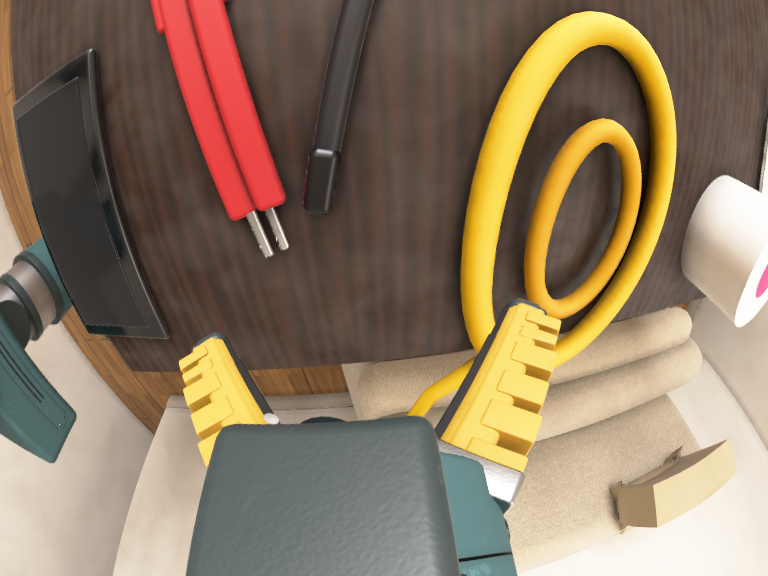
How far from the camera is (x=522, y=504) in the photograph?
77.1 centimetres

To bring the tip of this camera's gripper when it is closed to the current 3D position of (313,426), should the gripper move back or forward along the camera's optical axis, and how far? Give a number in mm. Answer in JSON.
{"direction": "back", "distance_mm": 90}

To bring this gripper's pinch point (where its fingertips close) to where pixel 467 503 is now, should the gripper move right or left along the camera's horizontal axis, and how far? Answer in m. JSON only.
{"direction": "right", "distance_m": 0.024}

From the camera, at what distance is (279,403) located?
59.34 inches

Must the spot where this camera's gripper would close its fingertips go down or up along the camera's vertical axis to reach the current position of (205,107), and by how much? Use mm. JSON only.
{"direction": "up", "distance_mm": 139}

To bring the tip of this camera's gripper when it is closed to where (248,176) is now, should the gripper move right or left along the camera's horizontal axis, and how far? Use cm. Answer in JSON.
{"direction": "left", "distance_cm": 8.0}

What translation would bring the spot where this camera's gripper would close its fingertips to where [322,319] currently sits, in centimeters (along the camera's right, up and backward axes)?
(-4.6, -0.3, -13.9)

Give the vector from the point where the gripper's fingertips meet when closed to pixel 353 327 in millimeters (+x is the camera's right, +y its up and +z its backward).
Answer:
(-19, -11, -145)

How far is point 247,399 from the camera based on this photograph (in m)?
0.089

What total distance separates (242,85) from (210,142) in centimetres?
4.2

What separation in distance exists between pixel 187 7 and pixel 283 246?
19.0 cm

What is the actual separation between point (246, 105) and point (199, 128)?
3.5cm

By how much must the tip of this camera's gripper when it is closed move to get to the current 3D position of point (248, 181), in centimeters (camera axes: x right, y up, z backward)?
(-8.0, 9.3, -5.4)

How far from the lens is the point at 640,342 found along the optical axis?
2.558ft

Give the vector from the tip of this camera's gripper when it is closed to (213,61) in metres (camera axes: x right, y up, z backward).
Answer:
(-0.096, 0.162, -0.007)

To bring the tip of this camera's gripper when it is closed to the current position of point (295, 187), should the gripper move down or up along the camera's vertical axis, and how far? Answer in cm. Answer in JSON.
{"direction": "up", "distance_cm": 9.3}

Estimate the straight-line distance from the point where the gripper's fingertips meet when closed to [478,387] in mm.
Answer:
56

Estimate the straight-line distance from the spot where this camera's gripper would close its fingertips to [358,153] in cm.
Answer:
12.9

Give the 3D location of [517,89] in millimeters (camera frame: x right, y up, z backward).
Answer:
(81, 120, -150)

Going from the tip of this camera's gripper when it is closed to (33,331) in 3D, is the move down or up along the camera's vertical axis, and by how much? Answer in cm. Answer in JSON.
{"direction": "down", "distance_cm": 5.4}
